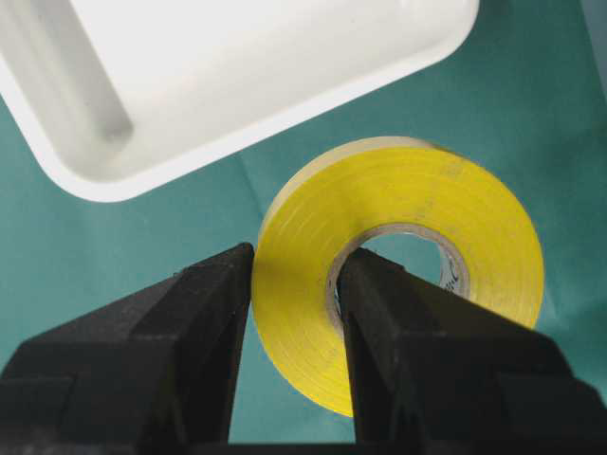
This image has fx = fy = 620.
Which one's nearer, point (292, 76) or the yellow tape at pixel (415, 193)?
the yellow tape at pixel (415, 193)

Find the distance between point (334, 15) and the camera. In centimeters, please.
The camera is 32.2 cm from point (334, 15).

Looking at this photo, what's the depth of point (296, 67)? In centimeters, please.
Depth: 32.4 cm.

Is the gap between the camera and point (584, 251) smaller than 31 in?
Yep

